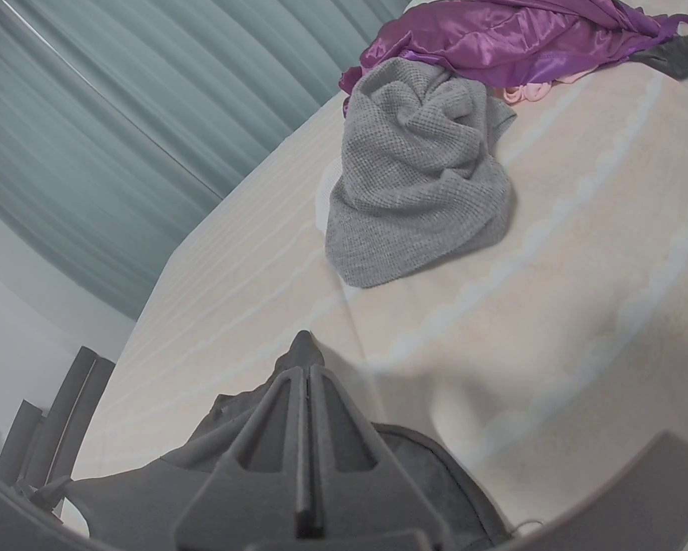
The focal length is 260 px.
> Is the spot at pixel 292,262 more in the foreground than the spot at pixel 436,209?
No.
> What's the 3D distance the spot at pixel 125,233 to the spot at pixel 292,262?
184.8cm.
> Please report the distance between the lens and the spot at pixel 151,118.
99.0cm.
